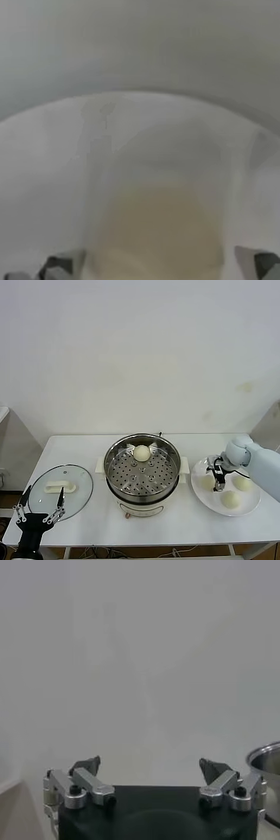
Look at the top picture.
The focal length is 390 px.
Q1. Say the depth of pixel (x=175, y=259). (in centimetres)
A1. Roughly 22.9 cm.

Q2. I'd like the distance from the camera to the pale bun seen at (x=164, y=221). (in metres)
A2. Roughly 0.229 m.

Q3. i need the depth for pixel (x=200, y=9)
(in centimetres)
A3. Roughly 24.8 cm.

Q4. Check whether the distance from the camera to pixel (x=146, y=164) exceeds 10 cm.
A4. Yes.

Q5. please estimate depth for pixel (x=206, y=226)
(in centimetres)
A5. Roughly 23.3 cm.

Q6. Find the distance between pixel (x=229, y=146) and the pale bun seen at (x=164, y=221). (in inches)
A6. Roughly 2.4 in.

